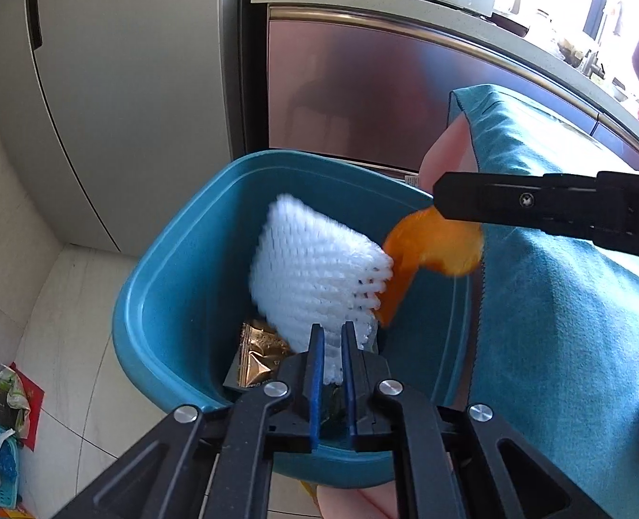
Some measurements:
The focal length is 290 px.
Question: Work out how far pixel <145, 61> is from the camera's viewpoint.
Answer: 353 mm

Question: Work out how far pixel <421, 317> is from the camera's viewpoint.
Answer: 203 mm

Question: Work out how far pixel <486, 397> is from the camera's viewpoint.
Answer: 99 mm

Question: Work out how far pixel <276, 49> is from the camera's viewpoint.
Answer: 420 mm

Question: Work out how far pixel <518, 124> is from the camera's viewpoint.
Answer: 197 mm

